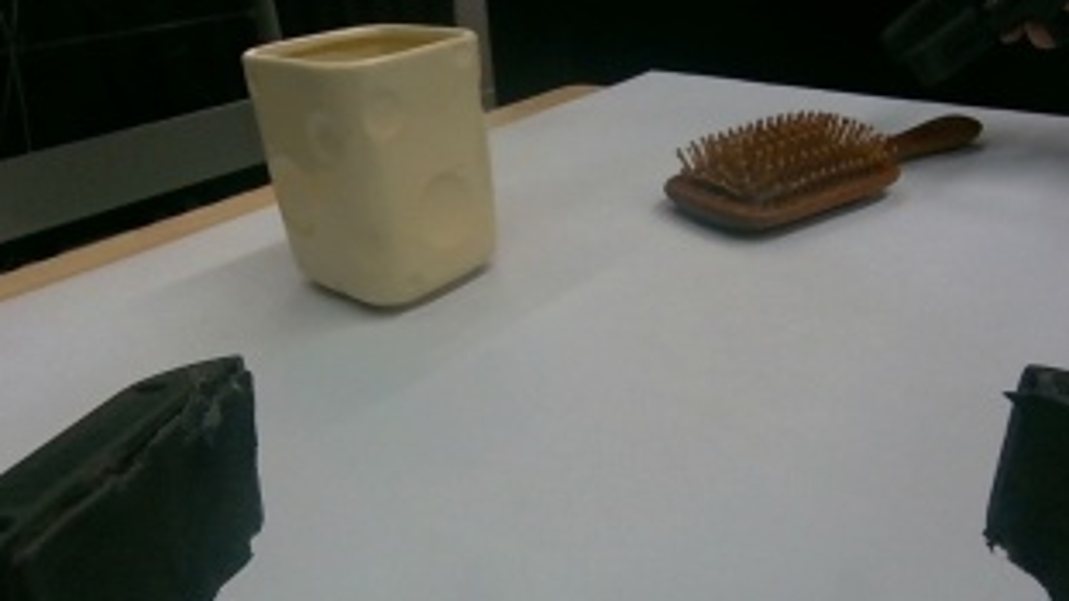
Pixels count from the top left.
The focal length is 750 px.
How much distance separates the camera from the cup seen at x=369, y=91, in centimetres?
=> 28.9 centimetres.
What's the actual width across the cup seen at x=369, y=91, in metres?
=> 0.095 metres.
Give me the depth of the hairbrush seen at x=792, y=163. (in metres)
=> 0.407 metres.
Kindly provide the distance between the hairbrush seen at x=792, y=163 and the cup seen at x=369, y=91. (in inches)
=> 9.2 inches.
